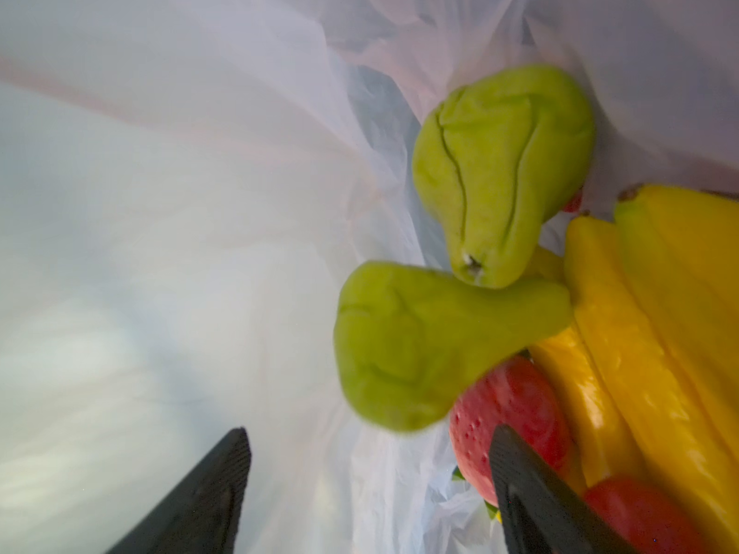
Operator: What two moves in the plane at right angles to the fingers would put the TCP in line with the green pear at pixel column 505, row 142? (in metres) Reply in plain English.
Robot: To point right at the green pear at pixel column 505, row 142, I need to shift 0.042 m to the right and 0.078 m up.
Operator: Determine if the end effector, advanced 0.03 m along its pointing direction, would still be short of the green pear at pixel column 505, row 142.
Robot: yes
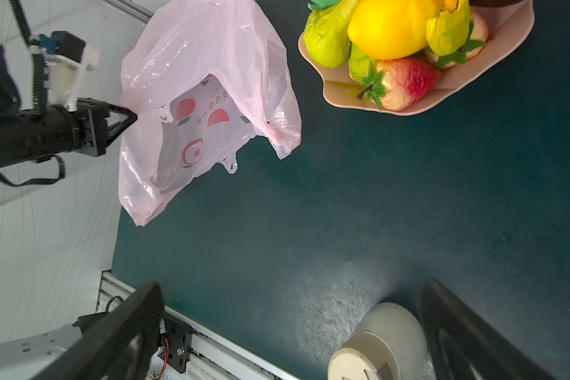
Operator: What two moves in the plane at right angles to the fingers would put the TCP in line with the wavy peach plate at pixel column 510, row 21? (in metres) Reply in plain English.
Robot: To point right at the wavy peach plate, I need to shift 0.200 m to the right and 0.079 m up.
Operator: Determine if the end effector, advanced 0.3 m along its pointing direction, would still be short of the wavy peach plate.
Robot: no
